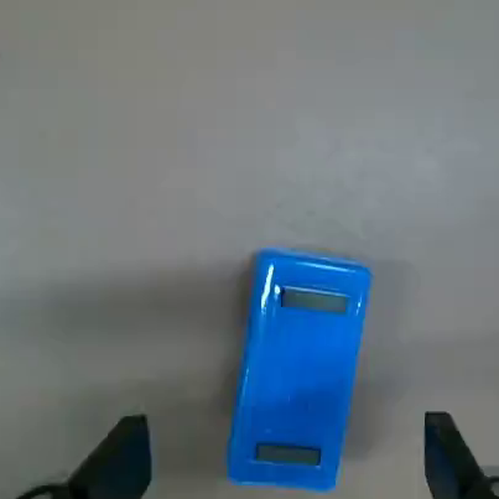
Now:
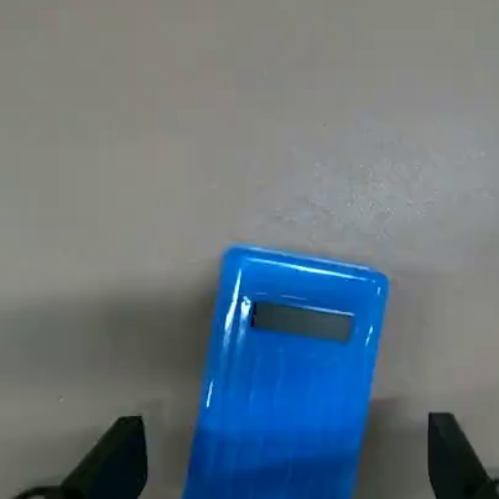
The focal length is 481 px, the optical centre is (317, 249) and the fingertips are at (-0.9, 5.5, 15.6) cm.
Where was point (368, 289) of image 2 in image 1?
[358, 279]
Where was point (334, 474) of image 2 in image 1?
[331, 423]
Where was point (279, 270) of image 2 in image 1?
[298, 267]
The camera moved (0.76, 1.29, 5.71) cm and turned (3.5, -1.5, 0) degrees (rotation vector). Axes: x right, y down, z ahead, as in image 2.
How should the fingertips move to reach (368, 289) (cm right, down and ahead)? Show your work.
In image 1: (358, 279)
Lens distortion: small
With the camera's turn undone = (358, 279) rotated by (-3.5, 1.5, 0) degrees = (371, 309)
Shift in y = 309 − 289 = 20 px
Pixels from centre = 309 − 249 = 60 px
Depth = (focal length × move down − pixels from centre × move ahead) / shift = (481 × 1.29 − 60 × 5.71) / 20 = (620.49 − 342.6) / 20 = 277.89 / 20 = 13.9 cm
Right of the camera = (x − centre x) × depth / focal length = (368 − 317) × 13.9 / 481 = 1.5 cm
Down from the camera = (y − centre y) × depth / focal length = (289 − 249) × 13.9 / 481 = 1.2 cm
From the fingertips = (right, down, depth) − fingertips = (1.5, 1.2, 13.9) − (-0.9, 5.5, 15.6) = (2.4, -4.3, -1.7) cm
Between the fingers? no
